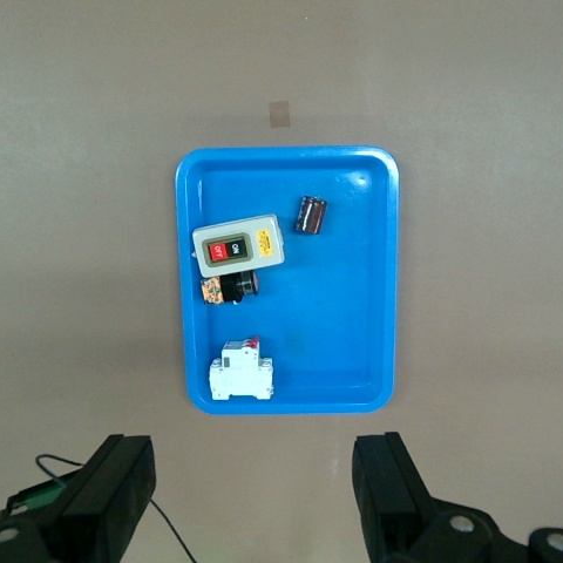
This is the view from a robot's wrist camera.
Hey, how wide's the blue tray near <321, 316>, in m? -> 0.260 m
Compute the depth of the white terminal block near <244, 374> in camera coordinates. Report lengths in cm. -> 56.6 cm
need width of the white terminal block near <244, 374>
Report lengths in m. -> 0.077 m
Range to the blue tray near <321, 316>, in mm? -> 587 mm
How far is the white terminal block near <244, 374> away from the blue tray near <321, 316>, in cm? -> 12.3 cm
